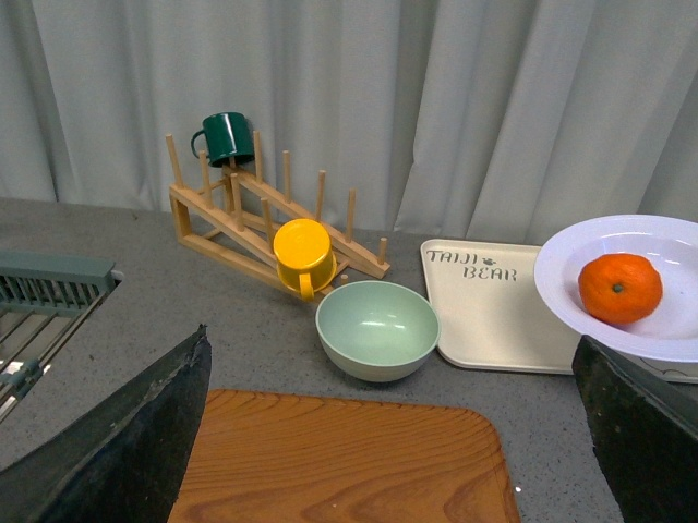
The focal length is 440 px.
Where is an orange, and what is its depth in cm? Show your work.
Location: (622, 289)
Edges: (618, 254), (623, 324)
Span in pixels = √((623 - 618)² + (324 - 254)²) = 70 px
Actual span ≈ 7.5 cm
Distance from the camera = focal length · actual span / span in pixels = 440 · 7.5 / 70 = 47.1 cm
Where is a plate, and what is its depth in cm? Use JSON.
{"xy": [665, 337], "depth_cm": 45.0}
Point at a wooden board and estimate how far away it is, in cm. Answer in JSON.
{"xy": [277, 457], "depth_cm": 38.4}
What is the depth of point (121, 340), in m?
0.507
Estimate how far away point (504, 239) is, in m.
0.746
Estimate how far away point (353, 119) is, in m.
0.646
